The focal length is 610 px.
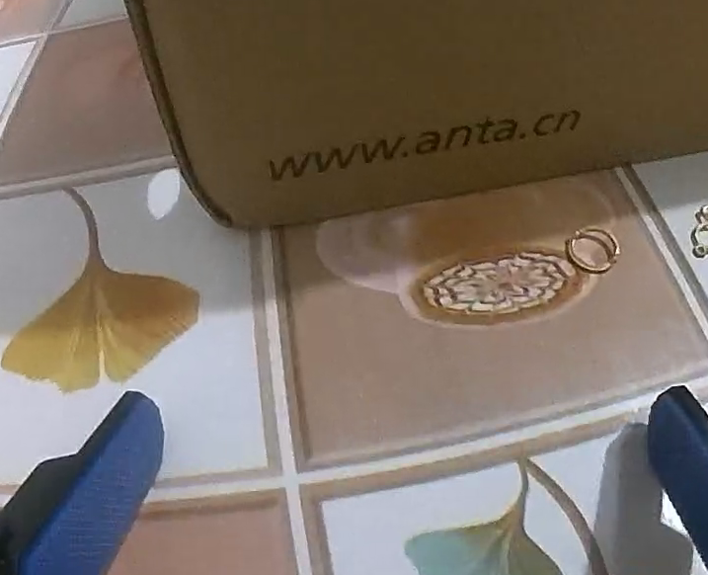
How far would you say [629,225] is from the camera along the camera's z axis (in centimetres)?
14.3

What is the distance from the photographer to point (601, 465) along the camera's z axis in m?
0.109

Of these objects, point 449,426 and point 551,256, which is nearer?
point 449,426

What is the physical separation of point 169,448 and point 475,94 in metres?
0.098

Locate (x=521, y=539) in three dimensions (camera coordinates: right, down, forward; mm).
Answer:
(30, 47, 102)

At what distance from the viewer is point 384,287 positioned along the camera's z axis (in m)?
0.138

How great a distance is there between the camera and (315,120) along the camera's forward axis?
12.1 cm

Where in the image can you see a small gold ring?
(590, 250)

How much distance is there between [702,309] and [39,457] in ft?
0.508

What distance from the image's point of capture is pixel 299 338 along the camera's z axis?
132 millimetres

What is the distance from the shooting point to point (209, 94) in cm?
11.1

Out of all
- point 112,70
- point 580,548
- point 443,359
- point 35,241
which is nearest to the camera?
point 580,548

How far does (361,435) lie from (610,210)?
0.086 metres

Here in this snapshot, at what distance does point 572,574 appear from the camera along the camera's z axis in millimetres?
97

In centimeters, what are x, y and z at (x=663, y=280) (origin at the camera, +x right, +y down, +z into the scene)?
(7.4, -0.1, 13.3)

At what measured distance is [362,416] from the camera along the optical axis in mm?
120

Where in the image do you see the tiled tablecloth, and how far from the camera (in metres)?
[451, 381], 0.123 metres

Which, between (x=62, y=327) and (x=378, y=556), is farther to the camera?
(x=62, y=327)

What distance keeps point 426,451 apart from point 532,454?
0.068 ft
